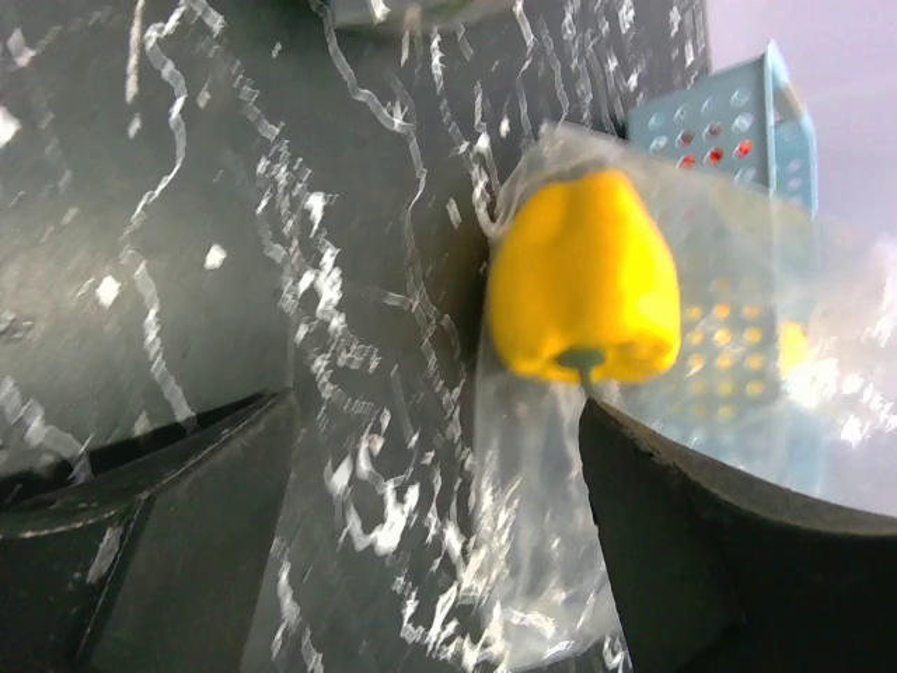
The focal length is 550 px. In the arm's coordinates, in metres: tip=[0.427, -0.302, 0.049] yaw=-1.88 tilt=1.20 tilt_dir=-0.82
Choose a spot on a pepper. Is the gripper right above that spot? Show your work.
Pepper: pixel (580, 279)
Where the gripper would land: (349, 406)
Offset right in the picture ≈ 0.066 m
Offset up in the picture ≈ 0.044 m
Picture right, in the arm's axes = (cos(yaw), sin(yaw)) = (cos(-1.88), sin(-1.88)) = (-0.304, -0.953)
Picture up, in the arm's axes = (-sin(yaw), cos(yaw)) = (0.953, -0.304)
Move = offset right × picture right + offset up × picture up = 0.066 × (-0.304, -0.953) + 0.044 × (0.953, -0.304) = (0.022, -0.076) m
New position = tip + move = (0.427, -0.302) + (0.022, -0.076) = (0.449, -0.378) m
Distance to move = √(0.022² + (-0.076)²) = 0.079 m
Lined up (within 0.02 m)? 0.079 ≥ 0.02, so no
